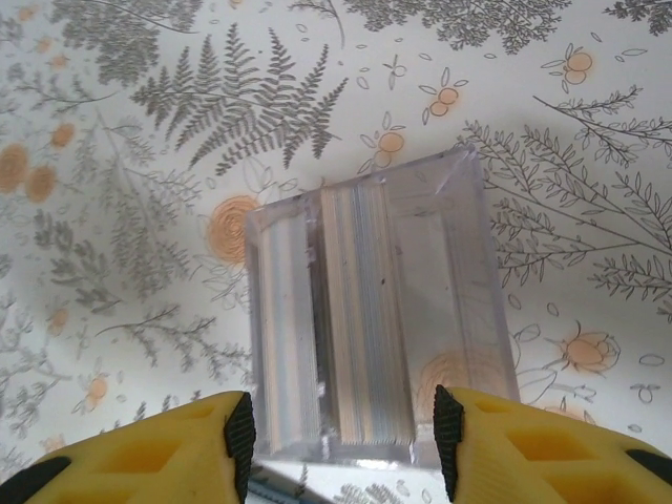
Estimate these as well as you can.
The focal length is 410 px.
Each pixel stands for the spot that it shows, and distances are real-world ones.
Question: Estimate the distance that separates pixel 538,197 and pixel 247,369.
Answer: ~168 mm

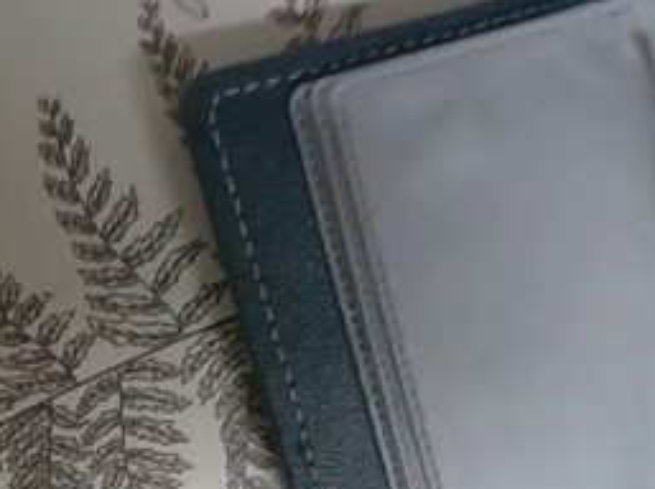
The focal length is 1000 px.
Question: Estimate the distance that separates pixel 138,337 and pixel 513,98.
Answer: ~64 mm

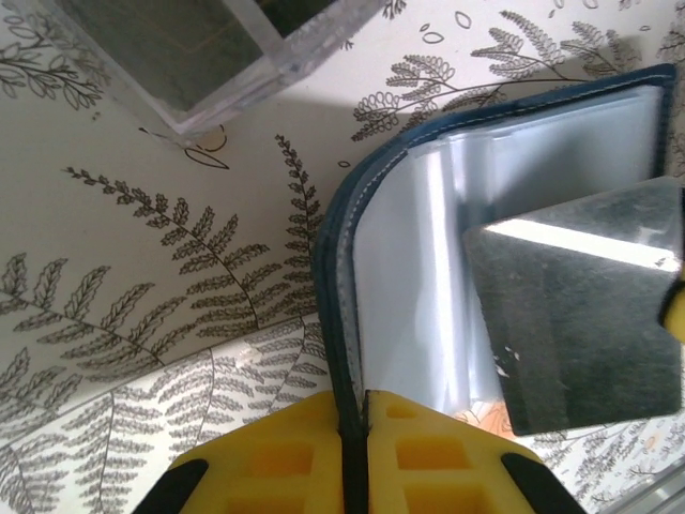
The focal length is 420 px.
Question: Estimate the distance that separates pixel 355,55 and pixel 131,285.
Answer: ~75 mm

